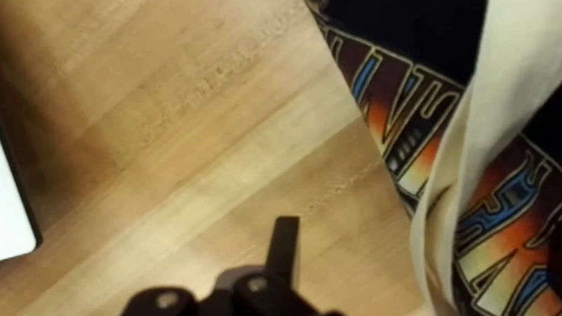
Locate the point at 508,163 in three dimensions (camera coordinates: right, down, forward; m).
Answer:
(0.071, 0.001, 0.153)

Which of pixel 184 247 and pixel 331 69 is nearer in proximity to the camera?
pixel 331 69

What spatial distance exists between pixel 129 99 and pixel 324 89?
0.329 feet

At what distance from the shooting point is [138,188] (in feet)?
0.940

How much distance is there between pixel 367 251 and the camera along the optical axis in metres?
0.272

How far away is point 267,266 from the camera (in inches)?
5.12

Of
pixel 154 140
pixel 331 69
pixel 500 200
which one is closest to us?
pixel 500 200

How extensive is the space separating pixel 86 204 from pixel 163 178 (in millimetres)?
49

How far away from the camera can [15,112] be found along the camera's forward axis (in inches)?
11.29

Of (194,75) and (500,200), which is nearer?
(500,200)

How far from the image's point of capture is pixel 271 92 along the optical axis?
25.9cm

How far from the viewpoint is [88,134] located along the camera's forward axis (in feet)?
0.929

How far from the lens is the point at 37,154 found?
0.292 meters

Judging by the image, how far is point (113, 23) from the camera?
0.866 feet

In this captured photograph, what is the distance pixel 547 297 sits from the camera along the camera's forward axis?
141 mm

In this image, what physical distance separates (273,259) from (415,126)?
7.0 centimetres

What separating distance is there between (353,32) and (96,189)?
0.177m

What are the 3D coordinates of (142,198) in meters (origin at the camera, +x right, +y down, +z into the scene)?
(-0.075, 0.022, 0.288)

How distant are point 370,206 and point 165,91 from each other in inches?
4.74

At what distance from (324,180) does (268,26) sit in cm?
8.1

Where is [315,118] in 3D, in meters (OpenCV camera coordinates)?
(0.017, -0.020, 0.258)

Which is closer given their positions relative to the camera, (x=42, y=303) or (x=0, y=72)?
(x=0, y=72)

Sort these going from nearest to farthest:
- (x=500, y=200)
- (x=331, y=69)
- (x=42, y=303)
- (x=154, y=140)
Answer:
(x=500, y=200) < (x=331, y=69) < (x=154, y=140) < (x=42, y=303)
